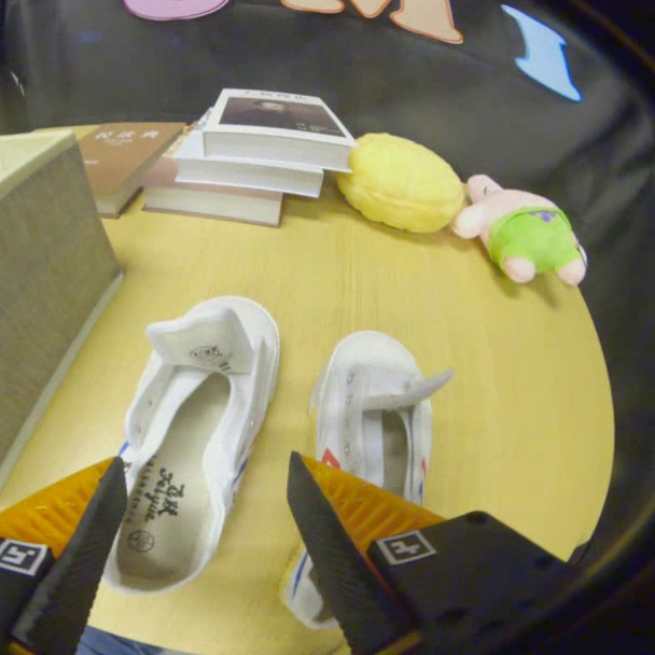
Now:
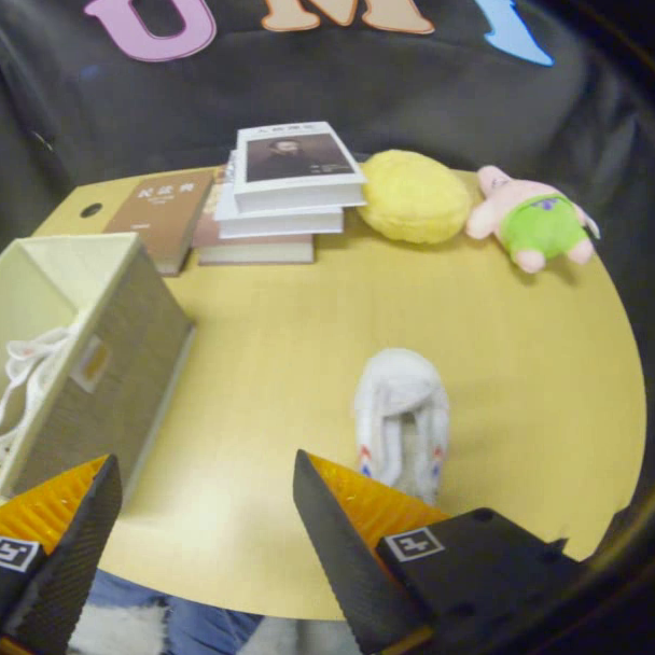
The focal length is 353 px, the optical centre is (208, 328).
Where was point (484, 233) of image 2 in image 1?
[471, 233]
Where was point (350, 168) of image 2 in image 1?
[340, 133]
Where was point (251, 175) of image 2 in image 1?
[226, 119]
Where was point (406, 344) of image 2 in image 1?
[382, 330]
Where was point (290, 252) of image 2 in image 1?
[254, 210]
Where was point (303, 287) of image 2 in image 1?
[262, 250]
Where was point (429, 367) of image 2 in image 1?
[411, 361]
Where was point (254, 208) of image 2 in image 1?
[223, 152]
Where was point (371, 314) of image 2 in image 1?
[339, 290]
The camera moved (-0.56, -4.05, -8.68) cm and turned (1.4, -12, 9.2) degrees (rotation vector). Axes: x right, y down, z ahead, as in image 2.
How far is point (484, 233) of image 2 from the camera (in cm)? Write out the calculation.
In image 1: (471, 233)
Lens distortion: too large to triangulate
Estimated depth ≈ 37.0 cm
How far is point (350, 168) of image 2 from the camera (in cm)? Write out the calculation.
In image 1: (340, 133)
Lens distortion: too large to triangulate
Estimated depth ≈ 39.0 cm
